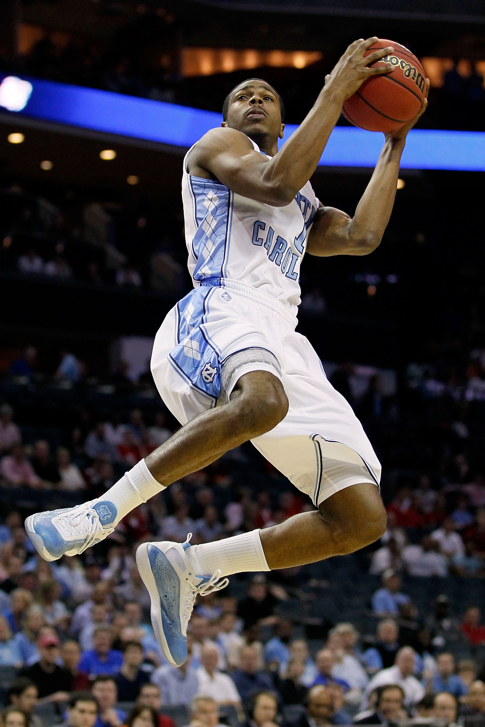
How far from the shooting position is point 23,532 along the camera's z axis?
10055mm

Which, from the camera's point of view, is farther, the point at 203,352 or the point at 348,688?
the point at 348,688

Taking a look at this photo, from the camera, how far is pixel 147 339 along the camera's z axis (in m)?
21.0

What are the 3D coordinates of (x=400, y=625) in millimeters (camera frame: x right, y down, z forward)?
(1776, 2956, 11188)

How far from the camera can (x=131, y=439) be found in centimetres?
1416

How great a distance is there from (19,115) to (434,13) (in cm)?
983

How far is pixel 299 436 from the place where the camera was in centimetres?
408

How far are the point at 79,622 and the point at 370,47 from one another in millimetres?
6499

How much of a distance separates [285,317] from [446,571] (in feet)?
34.1

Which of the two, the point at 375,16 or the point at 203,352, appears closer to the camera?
the point at 203,352

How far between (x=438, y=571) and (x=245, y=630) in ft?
14.3

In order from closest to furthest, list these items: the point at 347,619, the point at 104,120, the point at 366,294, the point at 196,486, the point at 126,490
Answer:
1. the point at 126,490
2. the point at 347,619
3. the point at 196,486
4. the point at 104,120
5. the point at 366,294

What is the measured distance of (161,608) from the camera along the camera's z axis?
4.15 meters

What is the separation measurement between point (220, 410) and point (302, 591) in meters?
8.85

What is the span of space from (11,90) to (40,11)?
7.06 meters

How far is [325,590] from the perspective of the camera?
1222 cm

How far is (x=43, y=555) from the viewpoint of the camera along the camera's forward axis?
3.65 m

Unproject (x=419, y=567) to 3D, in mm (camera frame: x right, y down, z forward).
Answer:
(2425, 2789, 13609)

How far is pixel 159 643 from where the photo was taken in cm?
418

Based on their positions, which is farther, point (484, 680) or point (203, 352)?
point (484, 680)

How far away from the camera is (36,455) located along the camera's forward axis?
12.5m

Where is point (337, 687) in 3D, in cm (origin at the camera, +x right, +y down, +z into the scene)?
(85, 290, 889)

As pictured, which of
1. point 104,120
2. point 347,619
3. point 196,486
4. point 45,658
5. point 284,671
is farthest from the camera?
point 104,120
